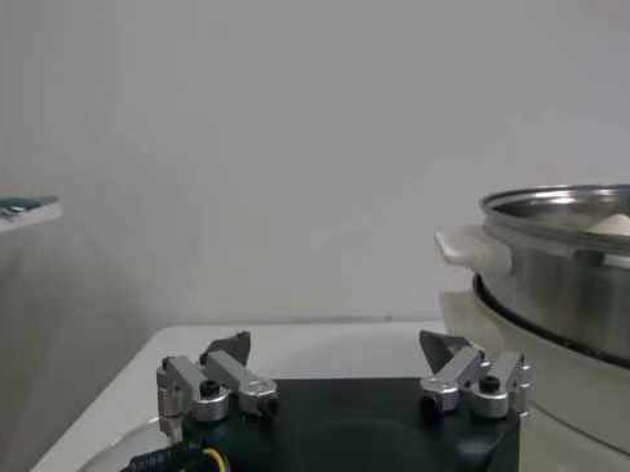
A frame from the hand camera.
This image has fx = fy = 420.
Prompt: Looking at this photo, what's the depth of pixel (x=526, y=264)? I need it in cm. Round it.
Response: 28 cm

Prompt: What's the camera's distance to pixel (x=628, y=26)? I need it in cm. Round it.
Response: 57 cm

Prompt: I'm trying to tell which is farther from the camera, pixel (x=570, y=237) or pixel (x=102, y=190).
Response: Pixel (x=102, y=190)

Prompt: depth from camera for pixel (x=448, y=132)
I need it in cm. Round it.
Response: 61 cm

